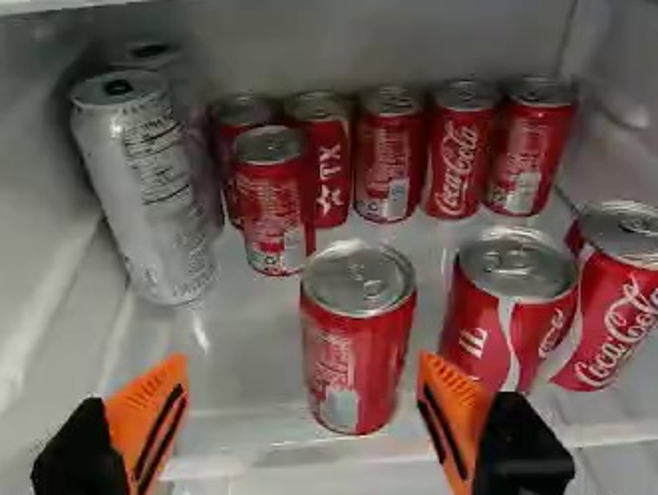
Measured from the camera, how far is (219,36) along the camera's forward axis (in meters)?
0.373

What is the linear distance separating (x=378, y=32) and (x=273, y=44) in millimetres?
83

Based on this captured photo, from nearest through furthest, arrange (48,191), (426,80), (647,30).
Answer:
(48,191) → (647,30) → (426,80)

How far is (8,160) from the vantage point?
9.11 inches

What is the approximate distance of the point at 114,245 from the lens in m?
0.343

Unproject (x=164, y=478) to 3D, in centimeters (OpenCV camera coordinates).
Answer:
(-9.3, 12.9, 25.2)

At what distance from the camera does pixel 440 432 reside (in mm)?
163

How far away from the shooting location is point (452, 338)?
9.90 inches

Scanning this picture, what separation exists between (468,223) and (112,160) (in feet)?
0.972

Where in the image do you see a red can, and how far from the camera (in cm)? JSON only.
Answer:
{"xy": [358, 340], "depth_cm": 21.6}

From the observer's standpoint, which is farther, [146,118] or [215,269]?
[215,269]

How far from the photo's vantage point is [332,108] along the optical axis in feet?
1.256

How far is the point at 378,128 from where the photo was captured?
378 mm

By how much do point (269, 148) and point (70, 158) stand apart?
0.419 ft

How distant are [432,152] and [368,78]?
0.080 m

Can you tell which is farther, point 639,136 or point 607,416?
point 639,136

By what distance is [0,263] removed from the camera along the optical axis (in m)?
0.219

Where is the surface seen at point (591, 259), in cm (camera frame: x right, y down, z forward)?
(12.9, 0.6, 24.2)
